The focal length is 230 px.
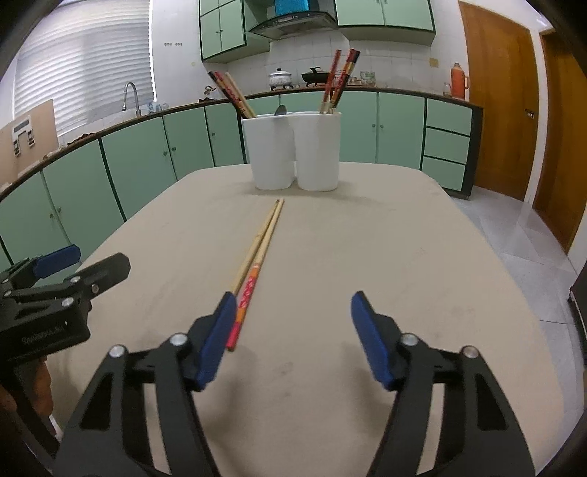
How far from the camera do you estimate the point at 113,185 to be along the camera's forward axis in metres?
1.038

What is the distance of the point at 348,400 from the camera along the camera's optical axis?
105 millimetres

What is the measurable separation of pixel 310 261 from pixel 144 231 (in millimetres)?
261

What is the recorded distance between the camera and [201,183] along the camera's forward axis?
440 millimetres

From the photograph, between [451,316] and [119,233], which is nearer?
[451,316]

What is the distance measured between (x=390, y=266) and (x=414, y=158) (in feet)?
5.425

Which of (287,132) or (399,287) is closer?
(399,287)

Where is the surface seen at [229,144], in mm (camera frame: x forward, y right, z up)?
(1927, -614, 914)

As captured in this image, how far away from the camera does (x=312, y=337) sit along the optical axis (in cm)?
14.6

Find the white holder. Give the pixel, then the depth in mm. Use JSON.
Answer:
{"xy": [290, 150], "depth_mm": 330}

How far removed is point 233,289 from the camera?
183 millimetres

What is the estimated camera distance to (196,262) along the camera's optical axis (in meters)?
0.223

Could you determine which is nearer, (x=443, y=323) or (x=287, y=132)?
(x=443, y=323)

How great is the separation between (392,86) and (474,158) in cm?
101.8

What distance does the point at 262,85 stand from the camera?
83.76 inches

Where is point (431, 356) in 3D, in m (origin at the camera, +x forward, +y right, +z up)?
(0.061, 0.048, -0.041)

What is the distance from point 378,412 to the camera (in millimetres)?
96

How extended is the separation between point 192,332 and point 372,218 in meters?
0.246
